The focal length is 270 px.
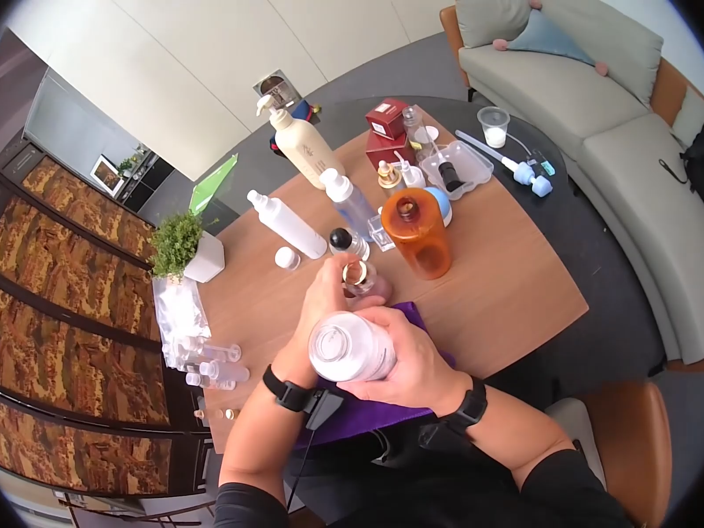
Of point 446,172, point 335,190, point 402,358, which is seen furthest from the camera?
point 446,172

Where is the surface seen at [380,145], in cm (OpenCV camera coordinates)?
(5.5, -22.6, 48.1)

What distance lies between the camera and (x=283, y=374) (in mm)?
309

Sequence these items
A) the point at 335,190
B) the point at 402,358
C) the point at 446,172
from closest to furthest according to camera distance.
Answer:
the point at 402,358
the point at 335,190
the point at 446,172

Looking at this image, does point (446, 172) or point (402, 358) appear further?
point (446, 172)

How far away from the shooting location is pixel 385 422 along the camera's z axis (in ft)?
1.111

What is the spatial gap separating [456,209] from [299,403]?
37.4cm

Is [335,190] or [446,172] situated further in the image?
[446,172]

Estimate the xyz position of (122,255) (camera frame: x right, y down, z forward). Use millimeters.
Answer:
(-1319, -43, 1136)

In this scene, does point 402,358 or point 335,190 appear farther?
point 335,190

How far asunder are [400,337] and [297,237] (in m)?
0.262

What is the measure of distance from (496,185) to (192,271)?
2.313ft

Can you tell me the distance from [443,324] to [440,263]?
0.310ft

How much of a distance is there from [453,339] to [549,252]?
194mm

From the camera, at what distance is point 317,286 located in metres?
0.338

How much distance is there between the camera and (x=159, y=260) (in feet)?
1.626

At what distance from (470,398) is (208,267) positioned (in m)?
0.620

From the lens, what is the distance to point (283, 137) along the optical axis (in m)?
0.429

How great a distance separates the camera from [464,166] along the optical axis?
417 millimetres

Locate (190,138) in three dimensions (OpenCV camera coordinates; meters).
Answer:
(-1.512, -1.177, 2.006)

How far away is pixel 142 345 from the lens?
42.11 inches

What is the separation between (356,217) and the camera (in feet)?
1.381

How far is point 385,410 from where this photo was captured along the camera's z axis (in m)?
0.333
